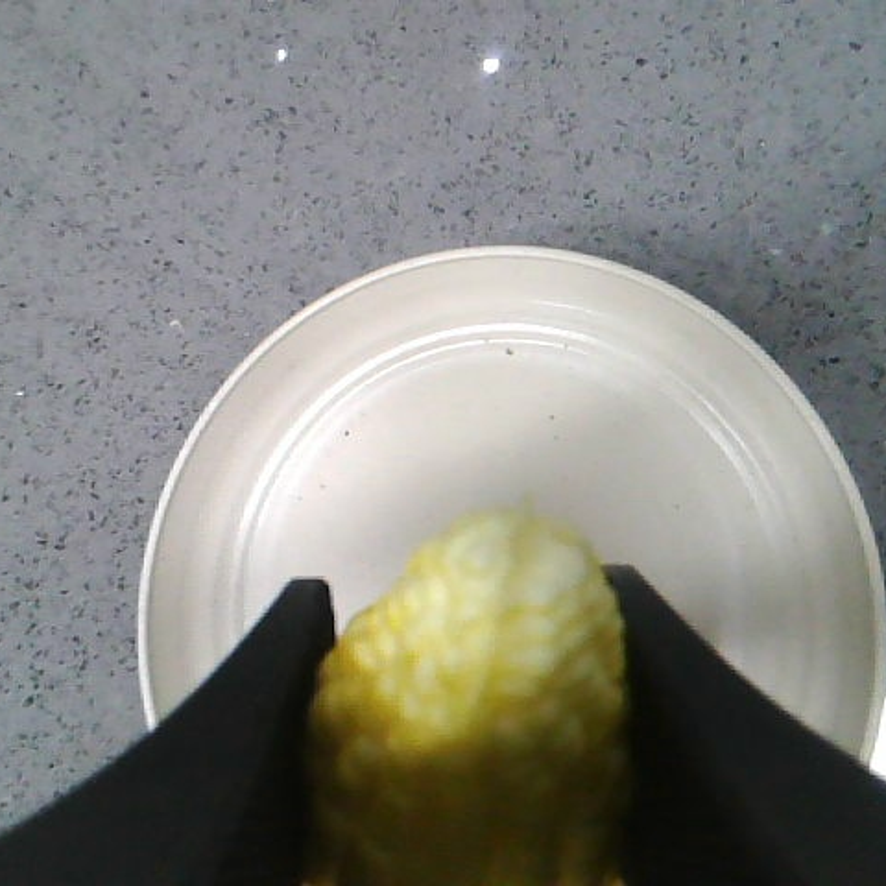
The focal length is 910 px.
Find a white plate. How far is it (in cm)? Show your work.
Pixel: (466, 379)
Edges: (169, 476), (863, 511)
Size in the image = √((863 - 169)² + (511 - 476)²) = 695 px
Physical size ≈ 18.1 cm
Distance from the camera = focal length × physical size / size in the image = 910 × 18.1 / 695 = 23.7 cm
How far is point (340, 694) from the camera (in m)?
0.099
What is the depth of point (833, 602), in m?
0.226
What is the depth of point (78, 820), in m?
0.069
